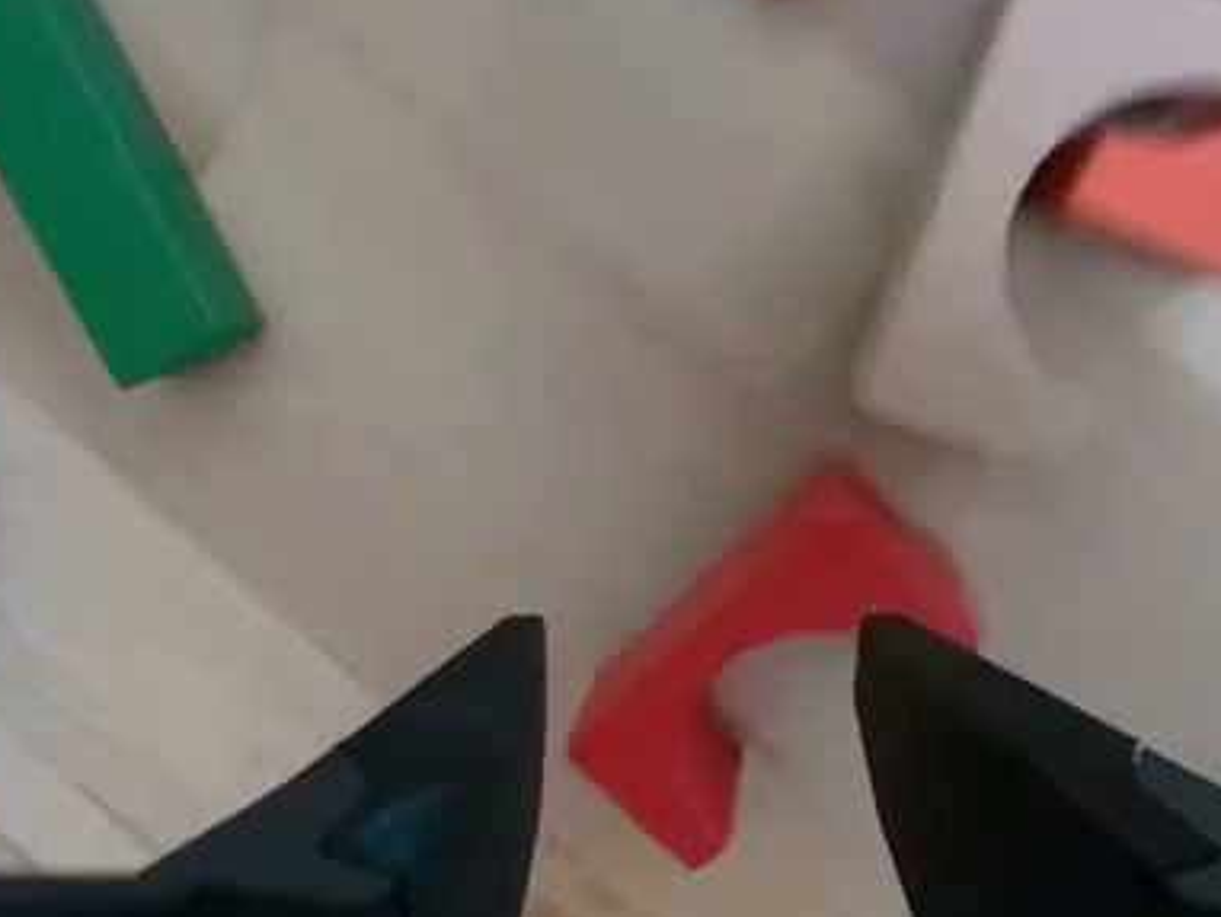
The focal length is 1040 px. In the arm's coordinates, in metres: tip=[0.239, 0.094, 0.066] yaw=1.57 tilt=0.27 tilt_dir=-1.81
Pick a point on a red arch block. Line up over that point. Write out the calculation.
Red arch block: pixel (835, 563)
Where the gripper would land: (770, 527)
Error right in the image ~ 0.010 m
Error up in the image ~ -0.003 m
Image right, in the arm's axes = (cos(yaw), sin(yaw)) = (cos(1.57), sin(1.57)) = (0.001, 1.000)
Image up, in the arm's axes = (-sin(yaw), cos(yaw)) = (-1.000, 0.001)
Move = error right * image right + error up * image up = 0.010 * (0.001, 1.000) + (-0.003) * (-1.000, 0.001) = (0.003, 0.010) m
Target = tip + move = (0.239, 0.094) + (0.003, 0.010) = (0.242, 0.104) m
Length of the move = sqrt(0.003**2 + 0.010**2) = 0.010 m
Lined up already (within 0.02 m)? 0.010 < 0.02, so yes
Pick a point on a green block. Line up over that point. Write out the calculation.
Green block: pixel (4, 11)
Where the gripper would land: (770, 527)
Error right in the image ~ -0.125 m
Error up in the image ~ 0.074 m
Image right, in the arm's axes = (cos(yaw), sin(yaw)) = (cos(1.57), sin(1.57)) = (0.001, 1.000)
Image up, in the arm's axes = (-sin(yaw), cos(yaw)) = (-1.000, 0.001)
Move = error right * image right + error up * image up = -0.125 * (0.001, 1.000) + 0.074 * (-1.000, 0.001) = (-0.074, -0.125) m
Target = tip + move = (0.239, 0.094) + (-0.074, -0.125) = (0.165, -0.031) m
Length of the move = sqrt((-0.074)**2 + (-0.125)**2) = 0.145 m
Lined up already (within 0.02 m)? 0.145 >= 0.02, so no
